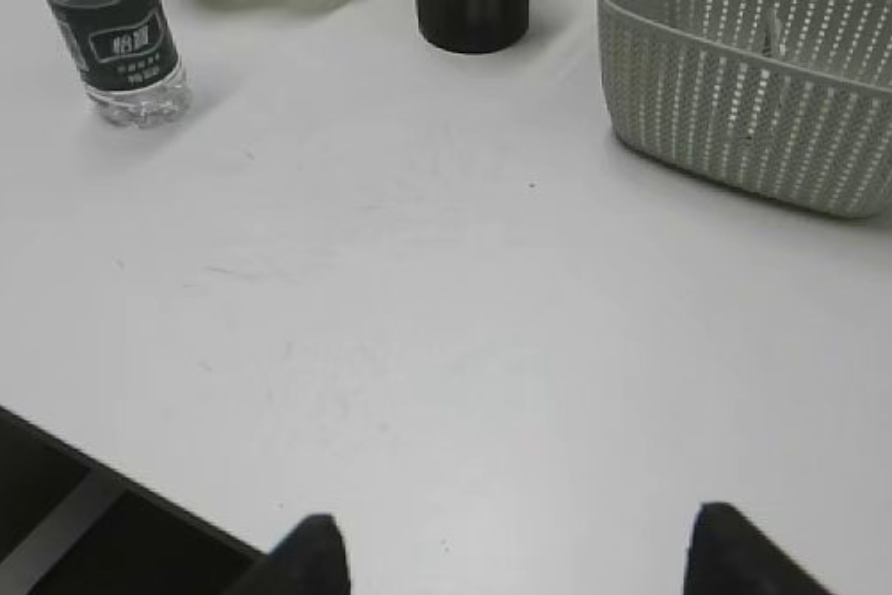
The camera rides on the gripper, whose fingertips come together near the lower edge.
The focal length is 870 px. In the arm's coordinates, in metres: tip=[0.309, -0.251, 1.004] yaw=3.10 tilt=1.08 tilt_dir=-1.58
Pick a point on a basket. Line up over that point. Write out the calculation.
Basket: at (800, 102)
Where the gripper would land: below the image
Error right in the image ≈ 0.139 m
Error up in the image ≈ 0.326 m
Image right, in the arm's axes = (cos(yaw), sin(yaw)) = (cos(3.10), sin(3.10)) = (-0.999, 0.042)
Image up, in the arm's axes = (-sin(yaw), cos(yaw)) = (-0.042, -0.999)
Move = error right × image right + error up × image up = 0.139 × (-0.999, 0.042) + 0.326 × (-0.042, -0.999) = (-0.153, -0.320) m
Target = tip + move = (0.309, -0.251) + (-0.153, -0.320) = (0.156, -0.571) m
Length of the move = √((-0.153)² + (-0.320)²) = 0.355 m
Already lined up (within 0.02 m)? 0.355 ≥ 0.02, so no
